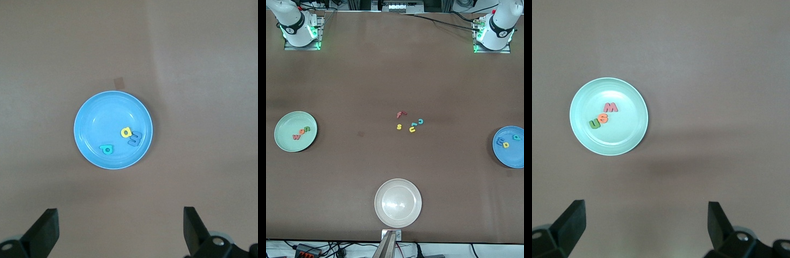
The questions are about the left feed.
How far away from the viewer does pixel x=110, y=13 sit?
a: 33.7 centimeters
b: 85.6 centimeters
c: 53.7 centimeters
c
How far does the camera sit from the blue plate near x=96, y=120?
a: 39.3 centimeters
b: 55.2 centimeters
b
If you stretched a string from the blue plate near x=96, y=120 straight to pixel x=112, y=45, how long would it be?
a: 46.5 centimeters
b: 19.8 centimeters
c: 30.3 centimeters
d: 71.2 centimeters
b
